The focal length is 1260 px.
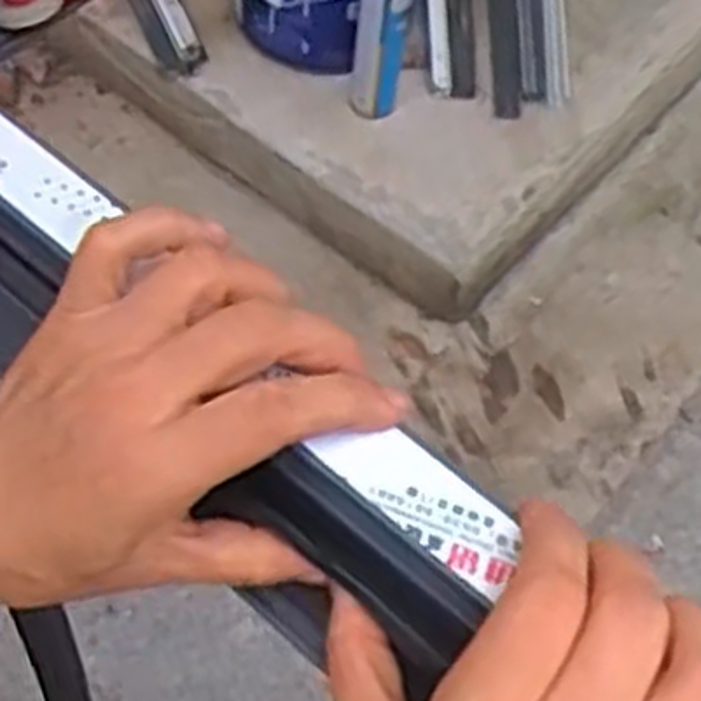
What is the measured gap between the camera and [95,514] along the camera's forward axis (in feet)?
1.200

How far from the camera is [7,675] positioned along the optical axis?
4.949 feet

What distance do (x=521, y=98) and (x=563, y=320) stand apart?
322mm

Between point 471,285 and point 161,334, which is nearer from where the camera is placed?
point 161,334

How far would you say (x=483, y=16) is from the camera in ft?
6.105

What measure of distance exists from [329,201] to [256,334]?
1373 mm

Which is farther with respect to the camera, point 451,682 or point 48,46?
point 48,46

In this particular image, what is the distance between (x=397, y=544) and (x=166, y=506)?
6.7cm

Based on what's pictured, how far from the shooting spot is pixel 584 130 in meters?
1.738

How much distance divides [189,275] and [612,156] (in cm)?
156.2

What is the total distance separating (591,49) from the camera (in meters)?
1.787

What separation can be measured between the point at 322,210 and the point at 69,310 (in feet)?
4.513

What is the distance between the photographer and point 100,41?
1.800 meters

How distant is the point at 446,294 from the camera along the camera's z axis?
1.723m

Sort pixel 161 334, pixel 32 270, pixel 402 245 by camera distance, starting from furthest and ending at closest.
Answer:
1. pixel 402 245
2. pixel 32 270
3. pixel 161 334

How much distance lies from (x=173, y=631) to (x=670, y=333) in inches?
31.28

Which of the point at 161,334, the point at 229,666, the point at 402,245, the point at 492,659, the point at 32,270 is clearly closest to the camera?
the point at 492,659

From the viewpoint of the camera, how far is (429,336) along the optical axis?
1721mm

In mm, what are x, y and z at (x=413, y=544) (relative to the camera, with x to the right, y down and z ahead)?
(18, 55, 364)

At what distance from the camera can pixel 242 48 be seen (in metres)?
1.787

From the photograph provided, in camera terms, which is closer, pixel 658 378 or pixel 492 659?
pixel 492 659

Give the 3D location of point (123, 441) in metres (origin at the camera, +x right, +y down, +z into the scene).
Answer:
(-0.066, 0.026, 0.364)

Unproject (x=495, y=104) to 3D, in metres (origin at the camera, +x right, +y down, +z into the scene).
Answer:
(0.204, -0.347, 1.756)
